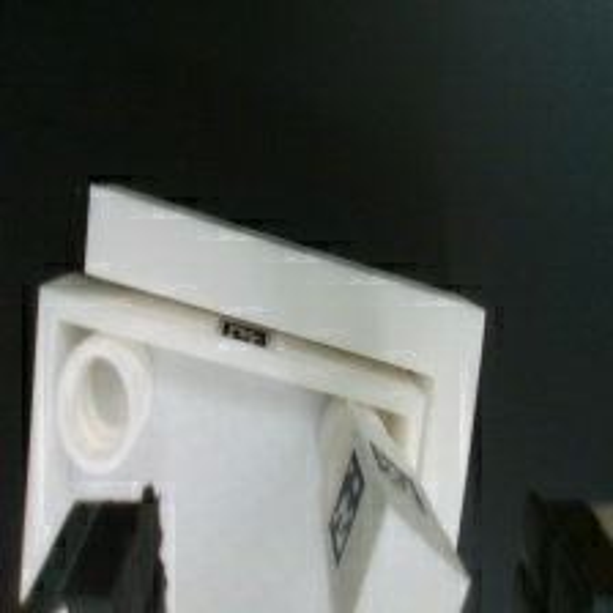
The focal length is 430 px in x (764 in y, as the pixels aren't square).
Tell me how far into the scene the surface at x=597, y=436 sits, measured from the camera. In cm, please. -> I'd estimate 23.5cm.
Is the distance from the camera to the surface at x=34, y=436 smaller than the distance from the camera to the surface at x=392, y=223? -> yes
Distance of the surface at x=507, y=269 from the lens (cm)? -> The depth is 22.3cm.
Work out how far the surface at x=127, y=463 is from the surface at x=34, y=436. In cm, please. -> They're about 4.1cm apart.
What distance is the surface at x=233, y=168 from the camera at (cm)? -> Looks like 20.6cm.
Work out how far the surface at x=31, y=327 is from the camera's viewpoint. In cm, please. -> Estimated at 20.2cm.
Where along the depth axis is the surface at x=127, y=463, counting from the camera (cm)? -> 21.0cm or so.
